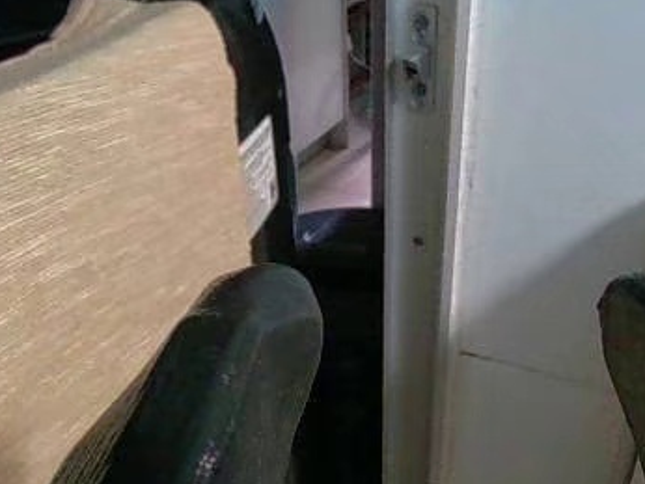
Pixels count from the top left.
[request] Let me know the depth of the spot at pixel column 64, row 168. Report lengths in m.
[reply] 0.228 metres.
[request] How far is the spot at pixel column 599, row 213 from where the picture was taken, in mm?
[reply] 412 millimetres.
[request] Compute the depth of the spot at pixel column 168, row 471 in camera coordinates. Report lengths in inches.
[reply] 2.5 inches.
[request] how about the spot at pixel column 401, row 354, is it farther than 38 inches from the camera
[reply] No.
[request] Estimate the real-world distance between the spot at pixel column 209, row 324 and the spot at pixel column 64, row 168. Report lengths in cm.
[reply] 16.3 centimetres.
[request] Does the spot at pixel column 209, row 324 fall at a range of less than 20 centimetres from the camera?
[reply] Yes.
